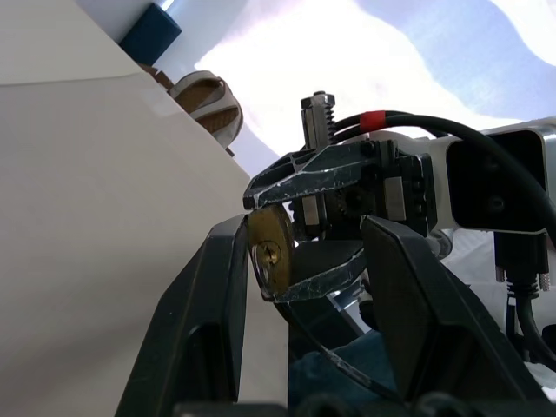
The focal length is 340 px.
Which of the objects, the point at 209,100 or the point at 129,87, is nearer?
the point at 129,87

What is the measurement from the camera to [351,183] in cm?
14.6

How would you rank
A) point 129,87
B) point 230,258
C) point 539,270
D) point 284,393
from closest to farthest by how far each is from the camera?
point 230,258 → point 539,270 → point 284,393 → point 129,87

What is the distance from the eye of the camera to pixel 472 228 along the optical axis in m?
0.161

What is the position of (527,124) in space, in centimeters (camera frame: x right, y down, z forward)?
(10.6, -3.6, 14.3)

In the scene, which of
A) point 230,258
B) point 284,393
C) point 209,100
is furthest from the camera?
point 209,100

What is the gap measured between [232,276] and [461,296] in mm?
46

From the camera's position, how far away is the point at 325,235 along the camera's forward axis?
0.531ft

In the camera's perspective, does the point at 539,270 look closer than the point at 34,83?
Yes

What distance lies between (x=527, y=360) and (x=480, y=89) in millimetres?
1167

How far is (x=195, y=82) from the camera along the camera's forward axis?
110.7 centimetres

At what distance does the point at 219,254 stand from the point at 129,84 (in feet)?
1.796

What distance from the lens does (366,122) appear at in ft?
0.561

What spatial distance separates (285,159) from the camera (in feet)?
0.507

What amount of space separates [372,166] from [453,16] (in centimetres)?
120.2

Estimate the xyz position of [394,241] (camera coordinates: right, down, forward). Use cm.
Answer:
(2.7, 0.8, 8.0)

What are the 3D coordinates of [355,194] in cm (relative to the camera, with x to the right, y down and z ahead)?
(3.6, -0.7, 15.9)

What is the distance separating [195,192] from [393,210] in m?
0.352

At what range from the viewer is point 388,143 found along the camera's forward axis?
0.517 ft

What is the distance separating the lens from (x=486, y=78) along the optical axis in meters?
1.113

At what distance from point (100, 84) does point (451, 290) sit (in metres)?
0.509

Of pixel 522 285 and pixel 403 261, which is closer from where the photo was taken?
pixel 403 261

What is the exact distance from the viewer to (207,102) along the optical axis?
110.7 centimetres
